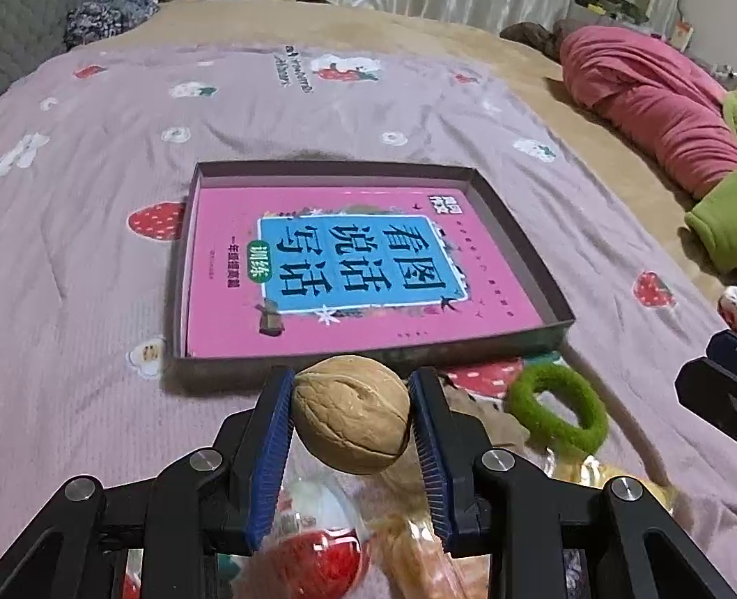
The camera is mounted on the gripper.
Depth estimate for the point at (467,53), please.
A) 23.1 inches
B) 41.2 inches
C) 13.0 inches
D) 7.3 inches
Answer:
B
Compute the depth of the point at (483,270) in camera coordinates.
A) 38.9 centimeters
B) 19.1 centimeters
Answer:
A
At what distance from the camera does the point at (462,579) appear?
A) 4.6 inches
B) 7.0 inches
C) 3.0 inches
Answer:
B
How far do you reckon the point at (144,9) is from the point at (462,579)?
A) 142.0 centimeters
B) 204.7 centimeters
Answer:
A
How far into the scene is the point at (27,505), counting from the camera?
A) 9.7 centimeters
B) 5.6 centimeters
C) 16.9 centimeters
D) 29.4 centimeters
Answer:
C
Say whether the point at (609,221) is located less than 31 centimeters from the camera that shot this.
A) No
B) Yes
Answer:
A
